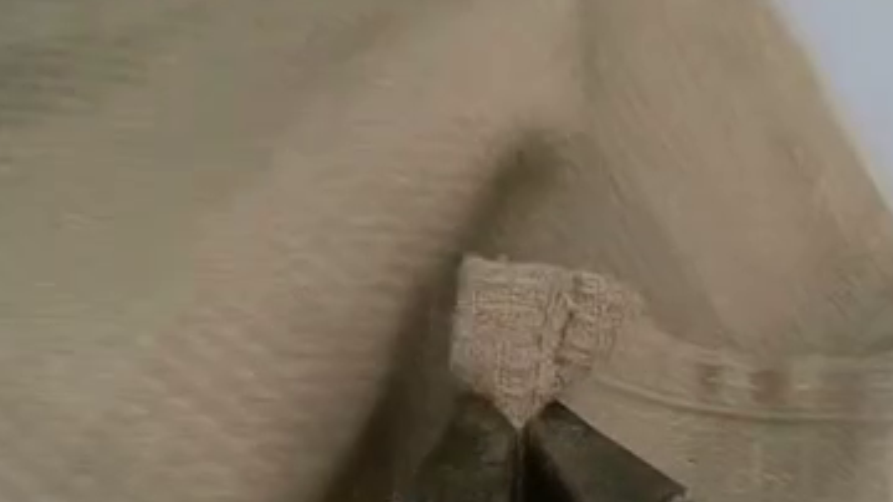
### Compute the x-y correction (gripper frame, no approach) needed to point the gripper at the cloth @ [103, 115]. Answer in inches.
left 2.4 in, up 1.6 in

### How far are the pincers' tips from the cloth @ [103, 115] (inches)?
3.0 in

